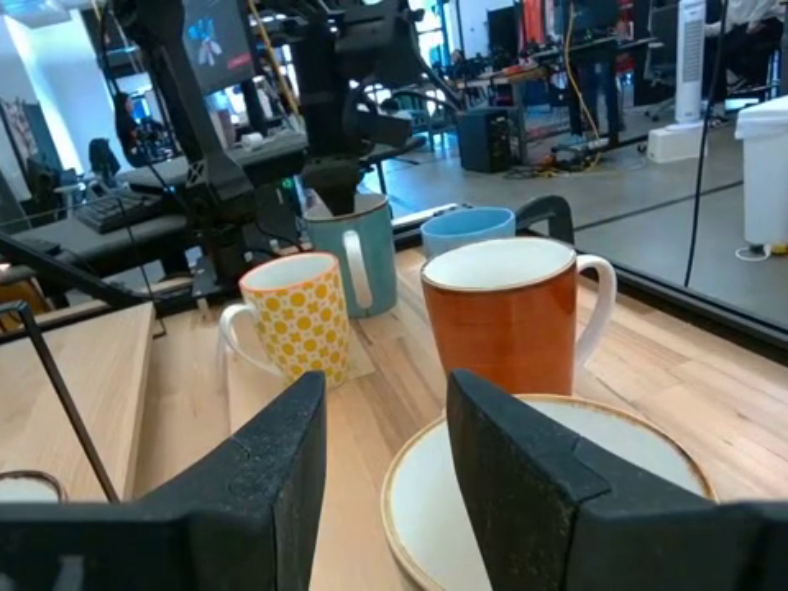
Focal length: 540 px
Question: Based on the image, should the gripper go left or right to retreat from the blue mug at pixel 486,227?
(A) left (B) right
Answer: (A) left

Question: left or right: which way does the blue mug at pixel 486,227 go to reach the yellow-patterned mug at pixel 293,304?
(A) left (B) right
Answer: (A) left

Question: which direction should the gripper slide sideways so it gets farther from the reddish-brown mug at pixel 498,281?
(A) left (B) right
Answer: (A) left

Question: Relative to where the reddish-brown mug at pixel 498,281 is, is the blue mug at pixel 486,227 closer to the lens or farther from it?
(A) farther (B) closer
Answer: (A) farther

